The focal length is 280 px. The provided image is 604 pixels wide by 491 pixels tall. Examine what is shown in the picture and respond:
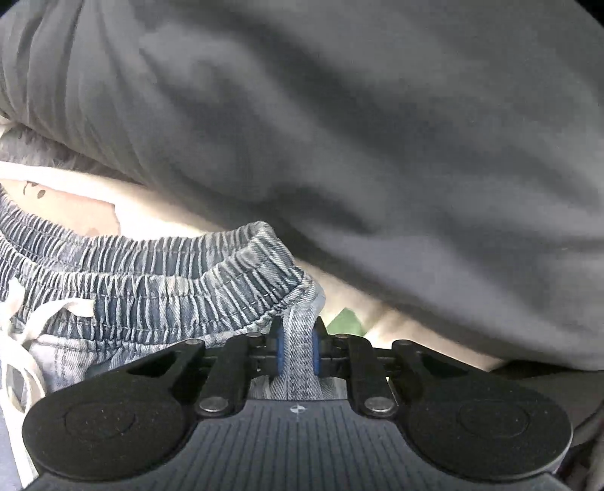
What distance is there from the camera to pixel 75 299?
0.123 meters

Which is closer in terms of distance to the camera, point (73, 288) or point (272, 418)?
point (272, 418)

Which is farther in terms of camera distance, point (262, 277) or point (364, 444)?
point (262, 277)

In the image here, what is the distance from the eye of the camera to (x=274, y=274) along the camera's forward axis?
13.5cm

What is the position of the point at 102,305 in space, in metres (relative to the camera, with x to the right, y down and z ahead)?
(-0.115, 0.027, 0.130)

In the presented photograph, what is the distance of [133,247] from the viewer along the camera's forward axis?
0.144 m

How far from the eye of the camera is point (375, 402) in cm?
5.8

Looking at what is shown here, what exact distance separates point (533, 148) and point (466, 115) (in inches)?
1.12

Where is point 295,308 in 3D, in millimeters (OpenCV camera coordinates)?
(-4, 24, 132)

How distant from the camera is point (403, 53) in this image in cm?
7.0

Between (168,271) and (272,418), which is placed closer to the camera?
(272,418)

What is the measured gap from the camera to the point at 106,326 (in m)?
0.129

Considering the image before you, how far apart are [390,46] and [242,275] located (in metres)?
0.119

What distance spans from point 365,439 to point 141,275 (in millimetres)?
140

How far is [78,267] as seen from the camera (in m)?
0.135

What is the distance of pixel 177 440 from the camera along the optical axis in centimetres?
4.3

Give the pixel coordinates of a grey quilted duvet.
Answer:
(340, 132)

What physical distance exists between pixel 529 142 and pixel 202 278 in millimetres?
160
